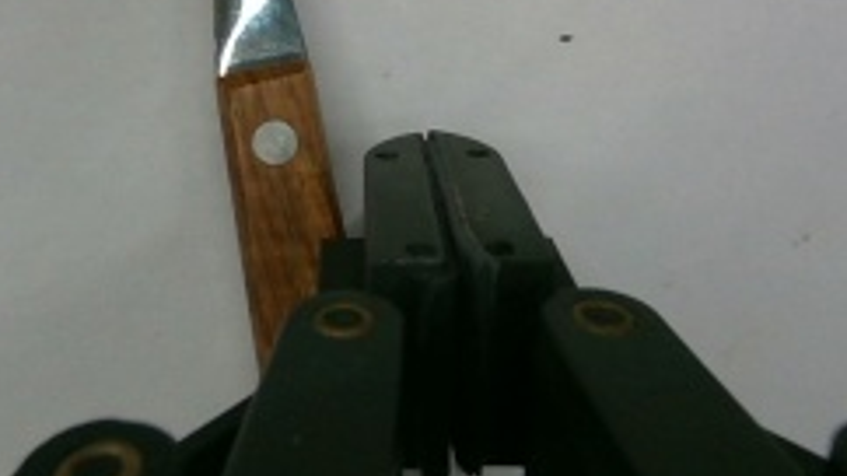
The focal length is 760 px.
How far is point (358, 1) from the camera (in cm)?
11.8
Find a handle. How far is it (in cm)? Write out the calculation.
Position in the image: (285, 197)
Edge pixels: (239, 220), (336, 206)
Apparent span = √((336 − 239)² + (220 − 206)²) = 98 px
Actual span ≈ 1.2 cm
Distance = focal length × actual span ÷ apparent span = 760 × 1.2 ÷ 98 = 9.3 cm
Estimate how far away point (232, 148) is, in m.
0.10
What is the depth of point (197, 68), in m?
0.12
